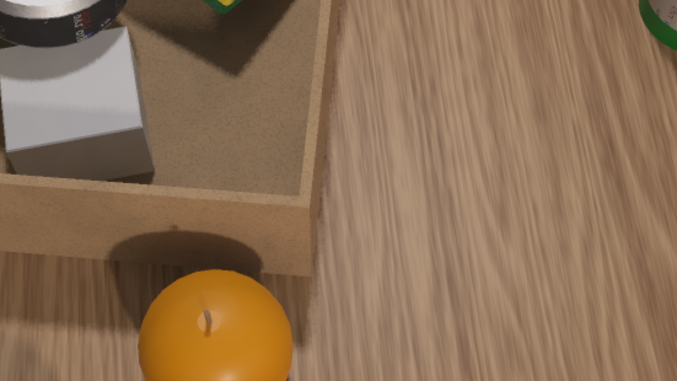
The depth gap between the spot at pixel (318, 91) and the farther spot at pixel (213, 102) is 81mm.
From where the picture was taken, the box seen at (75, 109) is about 541mm away.
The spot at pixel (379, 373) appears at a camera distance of 532mm.
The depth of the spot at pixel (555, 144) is 589mm.
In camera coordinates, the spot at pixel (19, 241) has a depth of 547mm.
